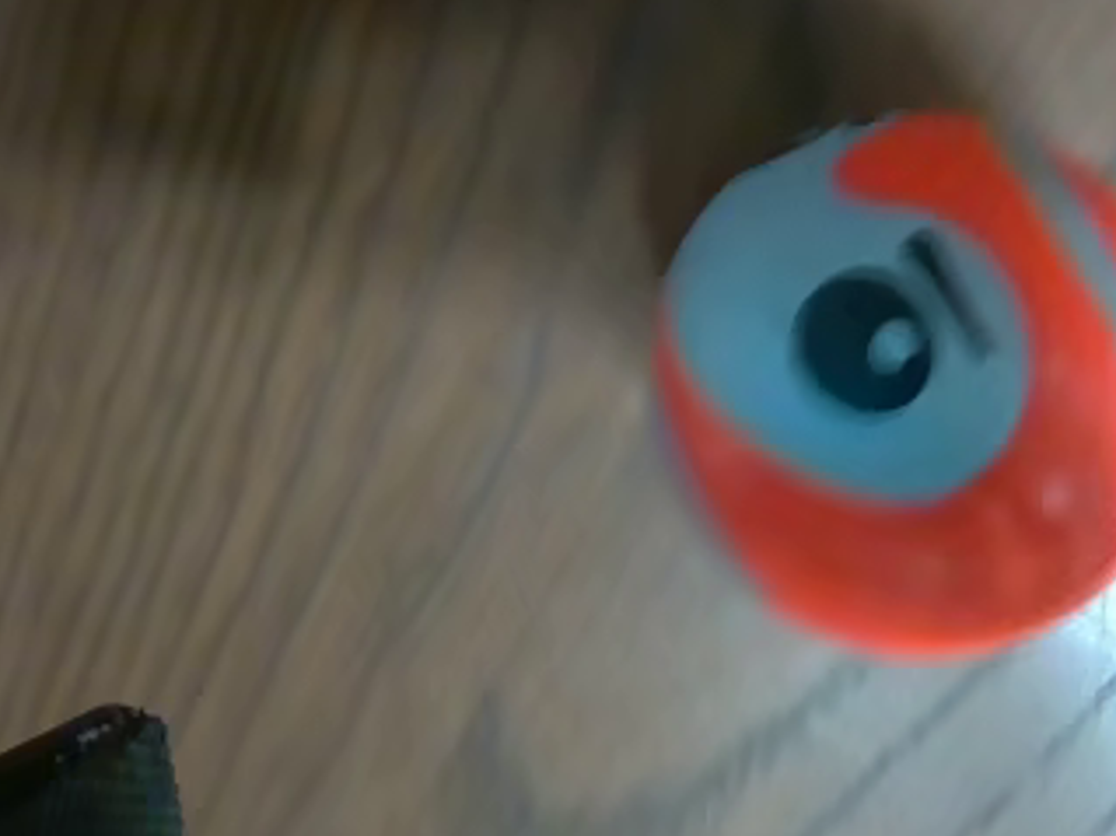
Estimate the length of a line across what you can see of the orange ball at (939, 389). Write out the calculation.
True size ≈ 5.2 cm
Endpoints: (815, 142), (1055, 621)
Apparent size = √((1055 - 815)² + (621 - 142)²) = 536 px
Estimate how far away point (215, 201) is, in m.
0.16
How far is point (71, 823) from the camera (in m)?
0.08
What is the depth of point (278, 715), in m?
0.18
